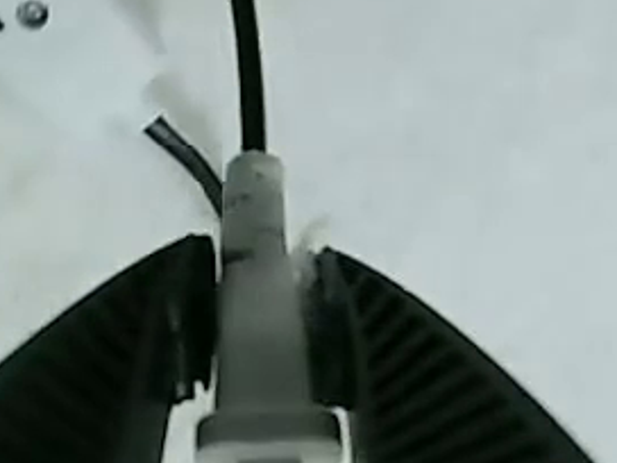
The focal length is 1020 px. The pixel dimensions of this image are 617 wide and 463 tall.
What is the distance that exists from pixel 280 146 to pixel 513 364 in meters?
0.083

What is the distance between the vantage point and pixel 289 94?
0.713ft

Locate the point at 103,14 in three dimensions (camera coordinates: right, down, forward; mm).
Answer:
(-38, -40, 187)

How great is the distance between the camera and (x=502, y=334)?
0.251 m

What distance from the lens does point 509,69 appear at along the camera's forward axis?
0.221 m

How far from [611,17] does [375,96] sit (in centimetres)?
5.4

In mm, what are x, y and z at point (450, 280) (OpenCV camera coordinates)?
(33, 11, 242)

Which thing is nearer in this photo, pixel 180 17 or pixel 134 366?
pixel 134 366

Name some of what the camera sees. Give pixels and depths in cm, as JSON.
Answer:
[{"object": "white socket", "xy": [35, 14], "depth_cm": 19.0}]

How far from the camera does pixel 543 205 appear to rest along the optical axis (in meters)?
0.237

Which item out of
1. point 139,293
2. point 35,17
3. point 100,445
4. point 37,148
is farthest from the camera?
point 37,148

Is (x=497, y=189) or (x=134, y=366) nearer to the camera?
(x=134, y=366)

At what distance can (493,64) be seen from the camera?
22.0 centimetres

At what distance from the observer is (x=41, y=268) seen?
0.227 m

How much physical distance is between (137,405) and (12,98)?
122 mm

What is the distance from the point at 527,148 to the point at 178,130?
7.9 centimetres

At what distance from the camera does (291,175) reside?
0.226 meters

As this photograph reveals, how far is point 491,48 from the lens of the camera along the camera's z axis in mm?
219
